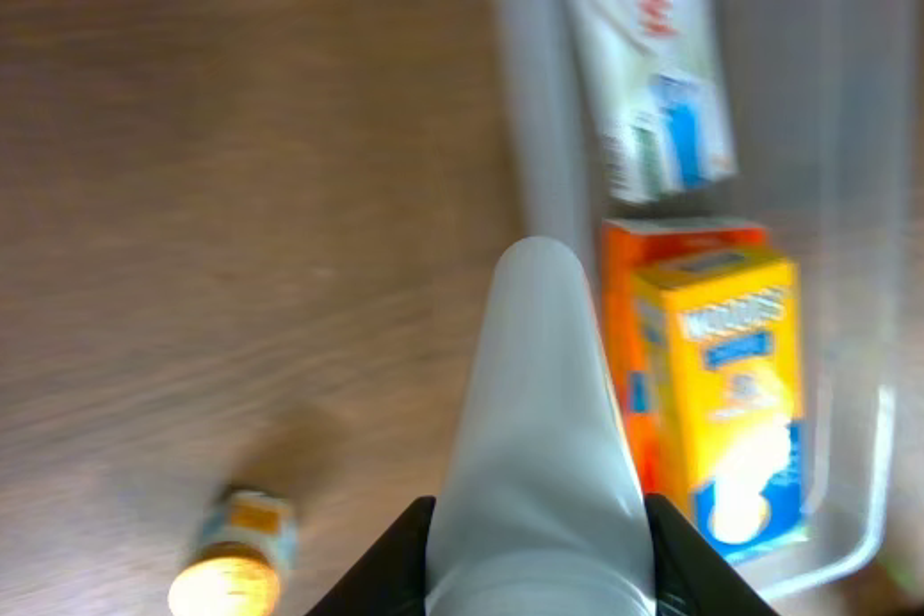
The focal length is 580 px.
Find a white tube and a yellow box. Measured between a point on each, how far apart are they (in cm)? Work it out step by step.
White tube: pixel (538, 549), depth: about 7.4 cm
Yellow box: pixel (716, 296), depth: about 22.7 cm
Offset in the image plane: about 7.8 cm
Depth offset = 22.7 - 7.4 = 15.3 cm
Distance = sqrt(offset in the image plane^2 + depth offset^2) = sqrt(7.8^2 + 15.3^2) = 17.2 cm
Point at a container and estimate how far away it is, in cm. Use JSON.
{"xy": [819, 54], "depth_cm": 30.0}
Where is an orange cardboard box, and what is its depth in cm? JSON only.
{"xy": [641, 241], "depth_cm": 25.8}
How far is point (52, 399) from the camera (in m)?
0.256
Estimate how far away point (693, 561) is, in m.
0.071
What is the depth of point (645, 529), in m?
0.084
